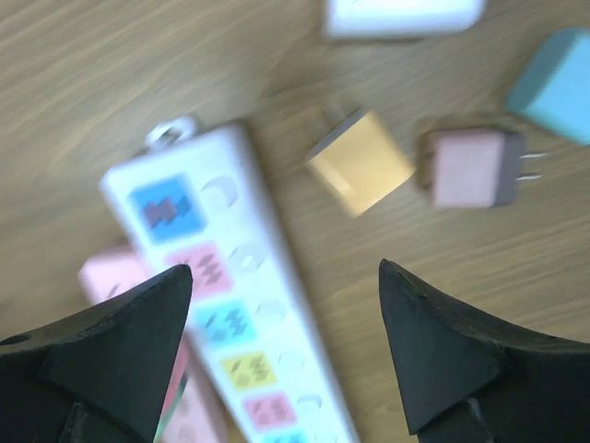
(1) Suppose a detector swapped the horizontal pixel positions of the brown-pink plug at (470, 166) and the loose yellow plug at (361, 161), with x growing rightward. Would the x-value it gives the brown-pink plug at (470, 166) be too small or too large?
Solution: too small
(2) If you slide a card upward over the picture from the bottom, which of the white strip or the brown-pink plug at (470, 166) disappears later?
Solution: the brown-pink plug
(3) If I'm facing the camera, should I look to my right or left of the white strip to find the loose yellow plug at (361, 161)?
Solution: left
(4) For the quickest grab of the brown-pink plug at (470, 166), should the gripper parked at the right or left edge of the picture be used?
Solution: right
